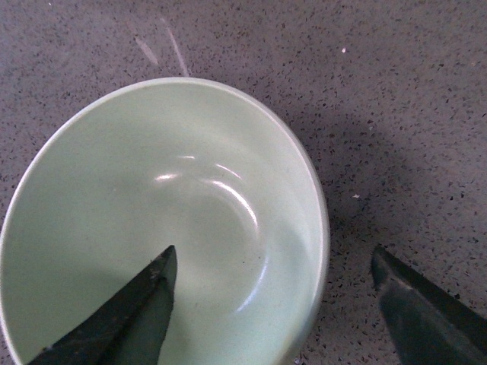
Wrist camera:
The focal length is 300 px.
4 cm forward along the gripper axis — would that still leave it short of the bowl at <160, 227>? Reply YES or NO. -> YES
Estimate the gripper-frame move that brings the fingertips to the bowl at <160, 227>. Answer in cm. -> Left by 5.7 cm, down by 4.0 cm, forward by 6.5 cm
